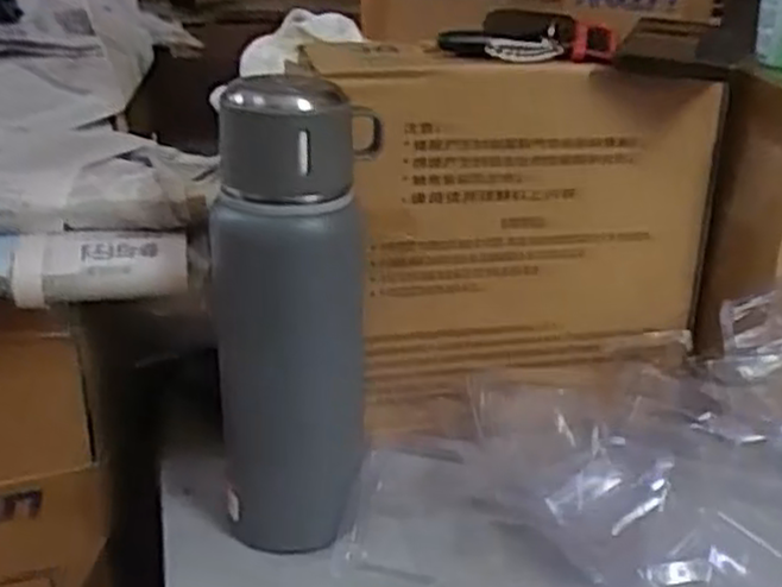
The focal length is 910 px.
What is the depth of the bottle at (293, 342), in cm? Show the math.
Edge pixels: (299, 74), (275, 551)
Real size ≈ 27.3 cm
Size in pixels = √((299 - 275)² + (551 - 74)²) = 478 px
Distance from the camera = focal length · real size / size in pixels = 910 · 27.3 / 478 = 52.0 cm
